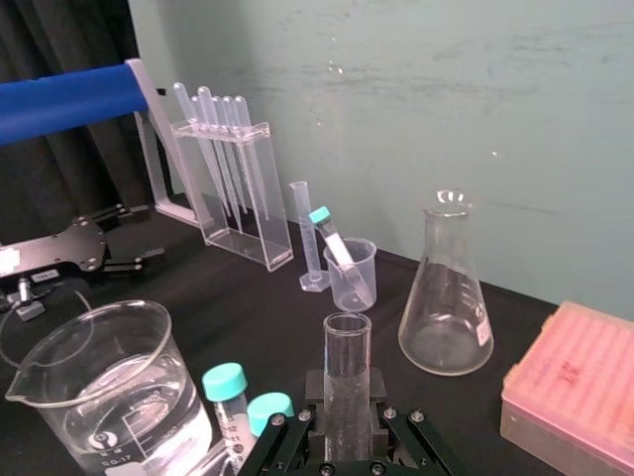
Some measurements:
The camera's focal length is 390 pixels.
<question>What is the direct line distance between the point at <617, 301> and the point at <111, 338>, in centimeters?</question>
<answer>The distance is about 71.9 cm.</answer>
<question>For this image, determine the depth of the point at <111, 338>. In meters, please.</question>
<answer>0.292 m.</answer>
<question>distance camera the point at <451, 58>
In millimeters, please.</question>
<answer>About 637 mm.</answer>
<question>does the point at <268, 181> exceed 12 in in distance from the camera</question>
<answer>yes</answer>
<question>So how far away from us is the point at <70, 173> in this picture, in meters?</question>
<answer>It's about 1.002 m away.</answer>
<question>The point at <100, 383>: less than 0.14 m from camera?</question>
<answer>no</answer>
